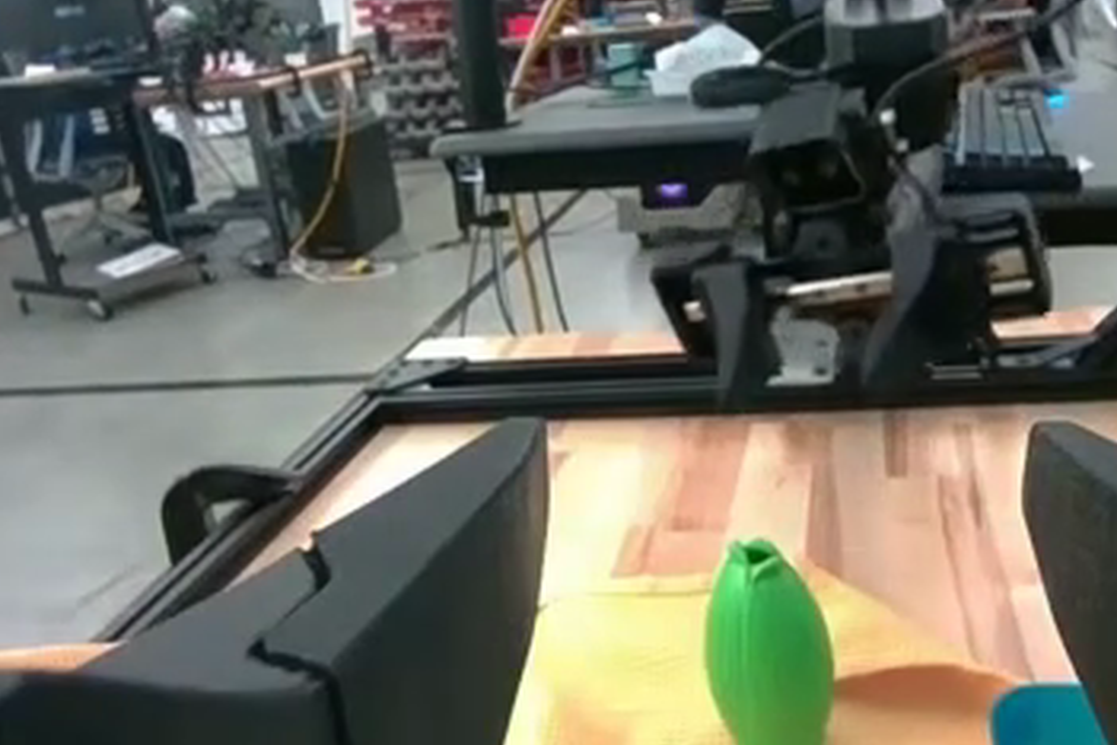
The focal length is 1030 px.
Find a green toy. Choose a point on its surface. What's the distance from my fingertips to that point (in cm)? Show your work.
Where the fingertips would meet: pixel (791, 465), depth ≈ 11.0 cm
Green toy: pixel (768, 657), depth ≈ 38.2 cm
Forward = object depth − fingertip depth = 38.2 − 11.0 = 27.2 cm
Right of the fingertips ≈ 1.7 cm
Down from the fingertips ≈ 11.9 cm
Straight-line distance = √(forward² + right² + down²) = √(27.2² + 1.7² + 11.9²) = 29.7 cm
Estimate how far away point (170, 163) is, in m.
4.70
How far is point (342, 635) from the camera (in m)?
0.06
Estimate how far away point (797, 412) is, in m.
0.71
